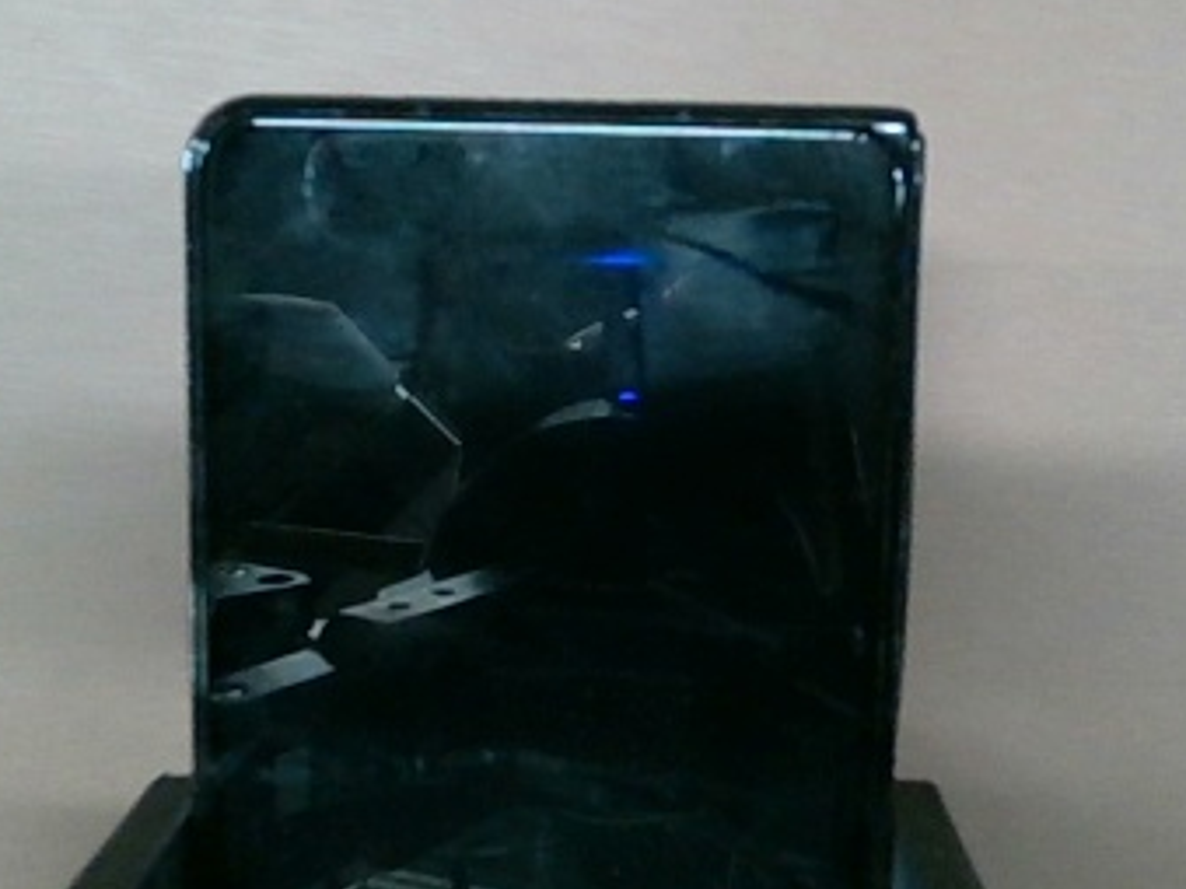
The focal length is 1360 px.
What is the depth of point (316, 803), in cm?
13.2
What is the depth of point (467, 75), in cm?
18.2
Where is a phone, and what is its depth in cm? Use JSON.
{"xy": [554, 376], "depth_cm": 12.7}
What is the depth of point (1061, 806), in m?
0.192
